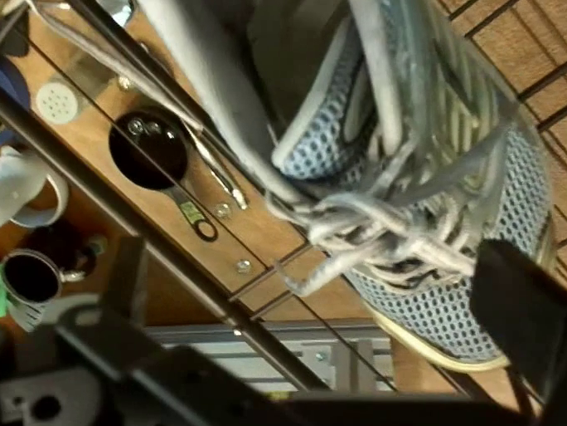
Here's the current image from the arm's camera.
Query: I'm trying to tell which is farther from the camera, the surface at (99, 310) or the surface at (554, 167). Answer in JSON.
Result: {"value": "surface at (554, 167)"}
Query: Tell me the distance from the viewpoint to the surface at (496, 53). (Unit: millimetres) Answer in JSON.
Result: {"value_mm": 457}
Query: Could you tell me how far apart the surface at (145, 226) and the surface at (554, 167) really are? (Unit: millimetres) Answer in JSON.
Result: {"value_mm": 326}
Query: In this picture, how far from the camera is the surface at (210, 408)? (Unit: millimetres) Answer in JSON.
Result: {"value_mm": 85}
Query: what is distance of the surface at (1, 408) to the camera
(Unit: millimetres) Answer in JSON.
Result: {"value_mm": 100}
